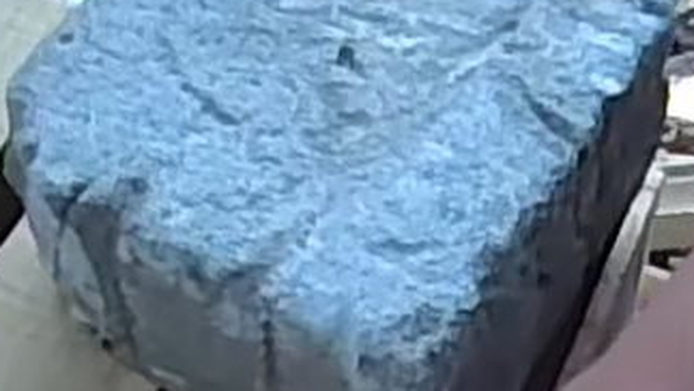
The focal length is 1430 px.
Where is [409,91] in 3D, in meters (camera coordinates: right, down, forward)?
(0.021, -0.035, 0.484)

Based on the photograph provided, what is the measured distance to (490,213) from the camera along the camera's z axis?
44.5cm

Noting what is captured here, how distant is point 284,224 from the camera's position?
449 mm

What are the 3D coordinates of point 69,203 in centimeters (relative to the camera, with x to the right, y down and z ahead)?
(-9.0, 0.3, 46.3)

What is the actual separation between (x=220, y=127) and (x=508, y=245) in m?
0.10

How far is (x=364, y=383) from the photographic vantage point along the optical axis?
433mm

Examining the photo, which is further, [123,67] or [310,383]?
[123,67]

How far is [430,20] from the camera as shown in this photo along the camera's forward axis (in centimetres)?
51.1

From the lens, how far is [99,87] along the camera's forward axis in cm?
49.0

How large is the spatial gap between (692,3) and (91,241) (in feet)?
2.69

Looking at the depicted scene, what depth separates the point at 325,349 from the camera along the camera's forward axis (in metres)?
0.43

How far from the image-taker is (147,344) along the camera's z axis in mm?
492

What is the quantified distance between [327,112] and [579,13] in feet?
0.32

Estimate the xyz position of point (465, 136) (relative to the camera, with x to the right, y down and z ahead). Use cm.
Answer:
(3.7, -1.9, 46.6)

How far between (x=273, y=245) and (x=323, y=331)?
33mm

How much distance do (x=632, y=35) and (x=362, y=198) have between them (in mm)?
119

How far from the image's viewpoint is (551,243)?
50.4 centimetres

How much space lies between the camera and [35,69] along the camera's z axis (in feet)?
1.64

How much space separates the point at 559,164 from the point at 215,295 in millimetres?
115
